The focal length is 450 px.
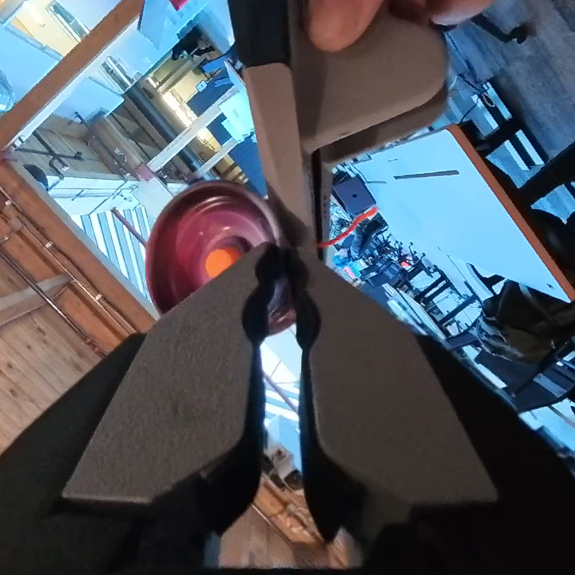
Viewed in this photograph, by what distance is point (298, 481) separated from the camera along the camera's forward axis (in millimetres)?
3743

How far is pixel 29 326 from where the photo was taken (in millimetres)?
3634

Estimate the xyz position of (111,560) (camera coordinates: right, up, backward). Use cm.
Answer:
(-2.2, -3.5, -5.7)

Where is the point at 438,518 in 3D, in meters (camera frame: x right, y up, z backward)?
(0.021, -0.032, -0.062)

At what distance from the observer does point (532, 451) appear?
71 millimetres

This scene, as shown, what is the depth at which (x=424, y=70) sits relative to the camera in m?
0.134

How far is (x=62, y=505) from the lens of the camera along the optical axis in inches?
2.49

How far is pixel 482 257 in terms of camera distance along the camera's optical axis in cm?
215.2

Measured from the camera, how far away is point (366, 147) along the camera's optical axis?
0.166 metres

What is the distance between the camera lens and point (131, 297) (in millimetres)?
4151

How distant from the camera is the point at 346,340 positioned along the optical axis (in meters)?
0.093
